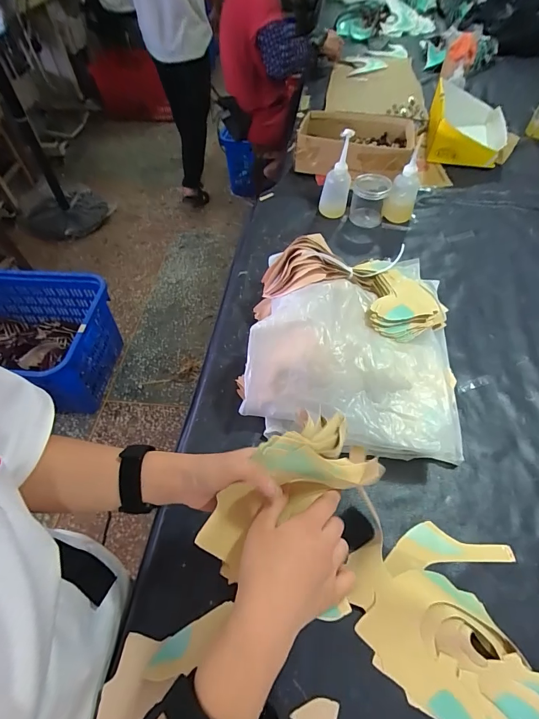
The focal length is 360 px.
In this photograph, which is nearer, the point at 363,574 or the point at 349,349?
the point at 363,574

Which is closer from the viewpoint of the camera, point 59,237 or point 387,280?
point 387,280

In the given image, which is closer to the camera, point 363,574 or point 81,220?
point 363,574

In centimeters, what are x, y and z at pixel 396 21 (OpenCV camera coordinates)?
(57.6, -153.1, 162.7)

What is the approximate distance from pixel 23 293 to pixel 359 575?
1.612 m

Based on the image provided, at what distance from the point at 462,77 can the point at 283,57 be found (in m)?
0.618

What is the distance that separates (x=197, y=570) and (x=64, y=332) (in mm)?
1289

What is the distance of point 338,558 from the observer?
32.7cm

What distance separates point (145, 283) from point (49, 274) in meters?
0.533

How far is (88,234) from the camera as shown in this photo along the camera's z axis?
2.162 meters

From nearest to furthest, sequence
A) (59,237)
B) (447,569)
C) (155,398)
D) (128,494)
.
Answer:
(128,494) → (447,569) → (155,398) → (59,237)

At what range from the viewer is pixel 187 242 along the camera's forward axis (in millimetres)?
2029

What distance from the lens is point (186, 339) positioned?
162.3 cm

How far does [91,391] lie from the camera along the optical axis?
138.6 cm

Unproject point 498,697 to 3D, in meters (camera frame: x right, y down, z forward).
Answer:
(0.238, 0.350, 0.372)

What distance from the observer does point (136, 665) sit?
0.387m

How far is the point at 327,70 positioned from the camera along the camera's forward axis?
4.855ft

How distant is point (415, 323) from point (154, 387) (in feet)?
3.876

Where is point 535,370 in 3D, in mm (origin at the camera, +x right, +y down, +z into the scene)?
(456, 19, 615)

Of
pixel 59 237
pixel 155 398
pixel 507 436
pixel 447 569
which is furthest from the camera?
pixel 59 237

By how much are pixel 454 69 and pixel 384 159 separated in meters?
0.538

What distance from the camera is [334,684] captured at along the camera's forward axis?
38.6cm

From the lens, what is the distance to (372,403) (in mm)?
503
